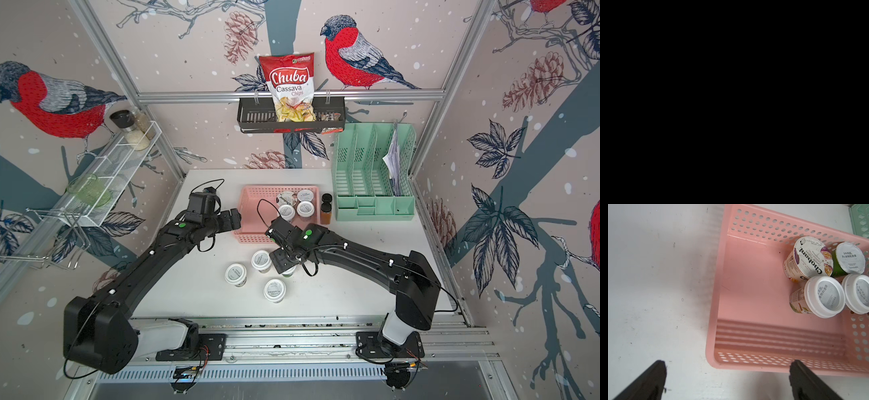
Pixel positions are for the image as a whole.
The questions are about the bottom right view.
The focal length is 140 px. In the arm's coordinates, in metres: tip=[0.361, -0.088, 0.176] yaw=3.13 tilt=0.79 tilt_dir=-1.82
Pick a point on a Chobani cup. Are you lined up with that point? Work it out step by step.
Chobani cup: pixel (809, 258)
Spot straight below the gripper: (713, 351)
Error right in the picture ≈ 0.196 m
Error up in the picture ≈ 0.156 m
Picture right, in the arm's axes = (cos(yaw), sin(yaw)) = (cos(3.13), sin(3.13)) = (-1.000, 0.012)
Picture up, in the arm's axes = (-sin(yaw), cos(yaw)) = (-0.012, -1.000)
Move = error right · picture right + error up · picture up = 0.196 · (-1.000, 0.012) + 0.156 · (-0.012, -1.000) = (-0.198, -0.154) m
Target = tip + move = (0.361, -0.088) + (-0.198, -0.154) = (0.163, -0.242) m
Length of the move = √((-0.198)² + (-0.154)²) = 0.251 m
Lined up (within 0.02 m)? 0.251 ≥ 0.02, so no
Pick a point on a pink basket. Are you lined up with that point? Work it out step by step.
Pink basket: pixel (746, 299)
Spot straight below the gripper: (713, 351)
Error right in the picture ≈ 0.075 m
Error up in the picture ≈ 0.082 m
Picture right, in the arm's axes = (cos(yaw), sin(yaw)) = (cos(3.13), sin(3.13)) = (-1.000, 0.012)
Picture up, in the arm's axes = (-sin(yaw), cos(yaw)) = (-0.012, -1.000)
Move = error right · picture right + error up · picture up = 0.075 · (-1.000, 0.012) + 0.082 · (-0.012, -1.000) = (-0.076, -0.081) m
Target = tip + move = (0.361, -0.088) + (-0.076, -0.081) = (0.285, -0.169) m
Length of the move = √((-0.076)² + (-0.081)²) = 0.111 m
Lined up (within 0.02 m)? 0.111 ≥ 0.02, so no
